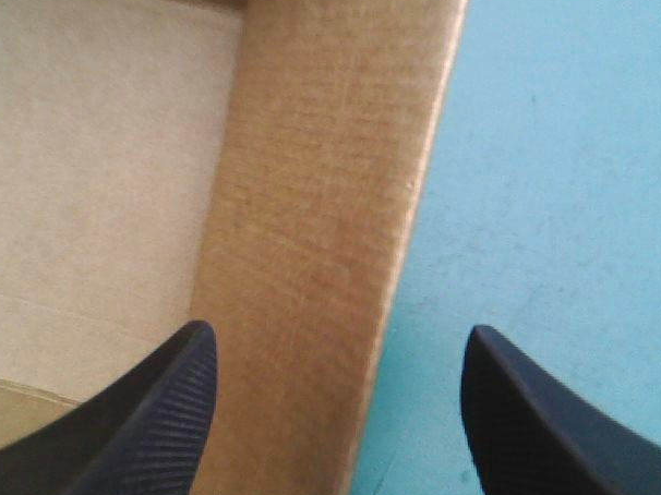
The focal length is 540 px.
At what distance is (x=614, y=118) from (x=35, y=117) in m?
0.265

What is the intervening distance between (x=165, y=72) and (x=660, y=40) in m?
0.229

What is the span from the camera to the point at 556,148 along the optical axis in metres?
0.243

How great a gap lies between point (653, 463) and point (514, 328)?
17.2cm

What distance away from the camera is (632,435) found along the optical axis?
0.263 ft

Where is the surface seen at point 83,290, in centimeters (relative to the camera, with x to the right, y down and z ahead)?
(-11.0, 1.9, 24.3)

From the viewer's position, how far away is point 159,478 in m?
0.091

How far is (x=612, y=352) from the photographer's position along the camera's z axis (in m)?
0.238

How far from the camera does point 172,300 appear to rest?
24.2 centimetres

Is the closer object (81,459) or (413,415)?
(81,459)

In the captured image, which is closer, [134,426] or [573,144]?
[134,426]

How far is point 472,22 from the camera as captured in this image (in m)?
0.247

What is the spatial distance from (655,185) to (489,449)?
0.190 m

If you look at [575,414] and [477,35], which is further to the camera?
[477,35]

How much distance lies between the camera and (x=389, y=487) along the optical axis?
0.774 ft

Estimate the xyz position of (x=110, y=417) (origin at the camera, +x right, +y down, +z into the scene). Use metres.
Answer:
(-0.032, 0.025, 0.081)

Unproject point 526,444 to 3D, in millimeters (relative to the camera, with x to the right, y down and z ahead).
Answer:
(31, 31, 89)

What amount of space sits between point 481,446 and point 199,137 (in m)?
0.187

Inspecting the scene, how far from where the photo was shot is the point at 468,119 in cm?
24.5

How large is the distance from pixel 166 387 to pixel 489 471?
2.46 inches

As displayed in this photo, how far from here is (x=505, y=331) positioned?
0.784 feet
